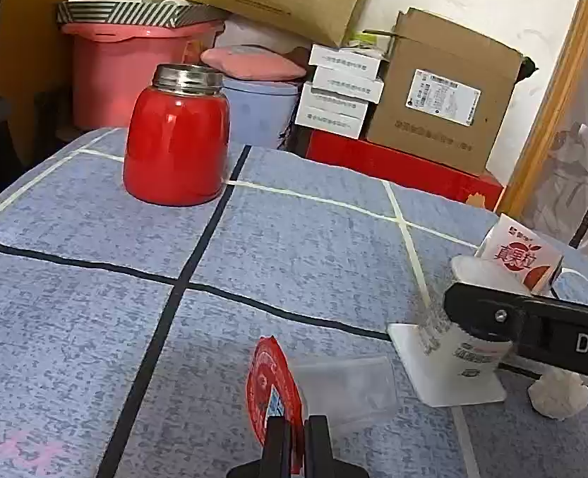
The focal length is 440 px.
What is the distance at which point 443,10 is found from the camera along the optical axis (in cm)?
80.5

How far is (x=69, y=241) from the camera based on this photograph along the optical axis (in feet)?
0.826

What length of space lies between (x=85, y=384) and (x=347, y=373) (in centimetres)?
11.2

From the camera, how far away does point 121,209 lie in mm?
301

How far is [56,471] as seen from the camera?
0.126 meters

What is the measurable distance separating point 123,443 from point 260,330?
95 mm

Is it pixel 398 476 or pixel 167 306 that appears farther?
pixel 167 306

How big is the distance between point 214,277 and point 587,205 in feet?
4.553

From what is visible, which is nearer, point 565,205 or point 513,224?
point 513,224

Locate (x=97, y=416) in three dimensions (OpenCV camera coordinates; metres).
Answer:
(-0.081, 0.069, 0.153)

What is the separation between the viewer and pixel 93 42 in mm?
609

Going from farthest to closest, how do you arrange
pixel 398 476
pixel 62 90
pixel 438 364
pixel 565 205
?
pixel 565 205, pixel 62 90, pixel 438 364, pixel 398 476

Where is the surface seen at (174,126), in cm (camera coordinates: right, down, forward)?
(-8.5, -8.4, 30.0)

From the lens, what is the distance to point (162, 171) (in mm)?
311

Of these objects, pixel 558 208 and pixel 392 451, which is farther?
pixel 558 208

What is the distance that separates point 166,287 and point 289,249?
0.096 m

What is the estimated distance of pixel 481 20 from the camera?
800 millimetres

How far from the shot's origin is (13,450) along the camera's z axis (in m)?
0.127

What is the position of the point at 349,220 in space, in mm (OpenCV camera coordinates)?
(45, -16, 361)

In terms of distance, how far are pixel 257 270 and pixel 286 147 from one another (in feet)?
1.959

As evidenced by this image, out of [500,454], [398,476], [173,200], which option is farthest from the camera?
[173,200]

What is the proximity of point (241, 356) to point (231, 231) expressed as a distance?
0.122 metres

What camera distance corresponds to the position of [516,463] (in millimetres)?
177
